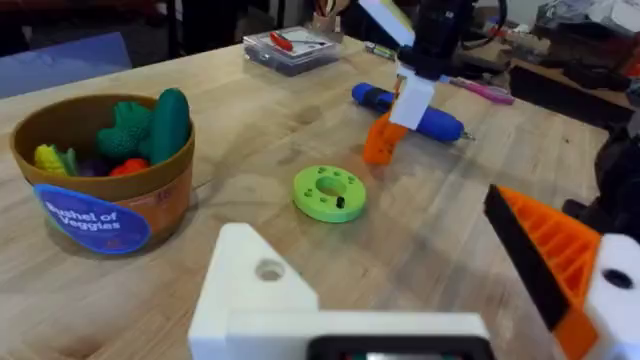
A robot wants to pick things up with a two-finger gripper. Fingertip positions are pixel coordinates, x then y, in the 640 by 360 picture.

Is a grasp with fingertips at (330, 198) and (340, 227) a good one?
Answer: Yes

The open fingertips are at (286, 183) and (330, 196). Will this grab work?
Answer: Yes

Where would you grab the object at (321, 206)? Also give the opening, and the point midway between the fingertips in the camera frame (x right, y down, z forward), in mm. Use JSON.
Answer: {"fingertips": [[293, 219], [330, 194]], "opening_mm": 68, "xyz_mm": [-5, 26, 420]}

